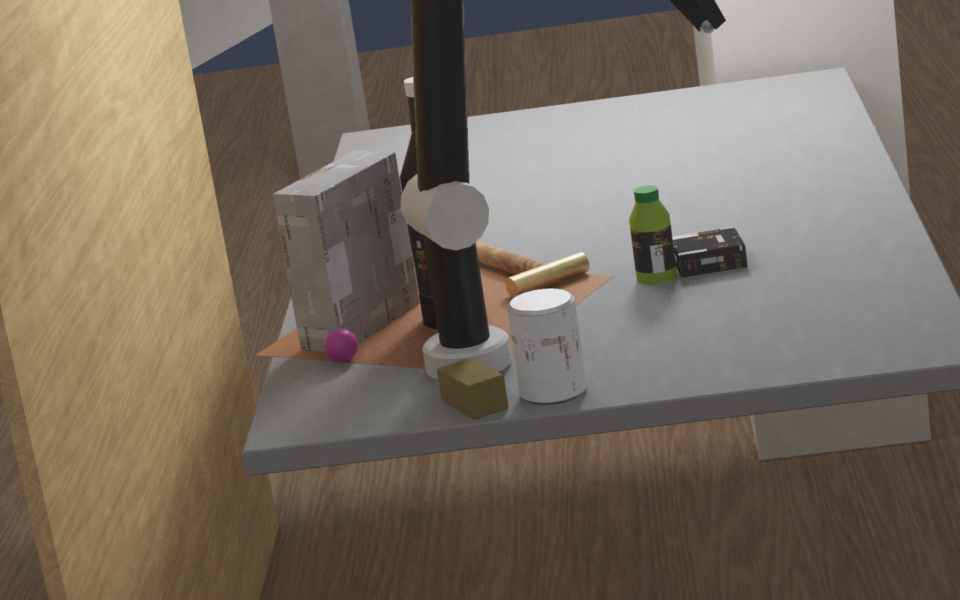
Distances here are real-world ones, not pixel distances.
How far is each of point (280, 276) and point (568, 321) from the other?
283.8 cm

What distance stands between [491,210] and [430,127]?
0.685 meters

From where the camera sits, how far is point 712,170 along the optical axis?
324.9 cm

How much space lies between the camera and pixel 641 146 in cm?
341.3

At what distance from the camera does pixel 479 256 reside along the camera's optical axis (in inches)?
117.70

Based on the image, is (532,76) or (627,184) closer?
(627,184)

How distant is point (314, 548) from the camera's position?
3874 mm

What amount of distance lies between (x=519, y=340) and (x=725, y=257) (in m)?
0.435

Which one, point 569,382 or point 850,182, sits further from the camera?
point 850,182

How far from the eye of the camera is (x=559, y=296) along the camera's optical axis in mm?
2515

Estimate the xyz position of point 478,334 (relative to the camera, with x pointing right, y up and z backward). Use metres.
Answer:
(-0.002, -0.039, -2.622)

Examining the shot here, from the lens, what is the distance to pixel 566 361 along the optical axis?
250.5 centimetres

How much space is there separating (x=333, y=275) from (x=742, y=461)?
1400mm

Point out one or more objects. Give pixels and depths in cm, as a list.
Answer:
- can (547, 346): 249.4 cm
- hammer (531, 268): 289.5 cm

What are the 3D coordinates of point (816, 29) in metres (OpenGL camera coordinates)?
(0.534, 0.430, -3.689)

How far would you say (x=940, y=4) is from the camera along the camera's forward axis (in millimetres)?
6807

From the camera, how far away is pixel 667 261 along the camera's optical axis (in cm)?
283.1

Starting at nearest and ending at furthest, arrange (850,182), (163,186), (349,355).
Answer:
(349,355) → (850,182) → (163,186)
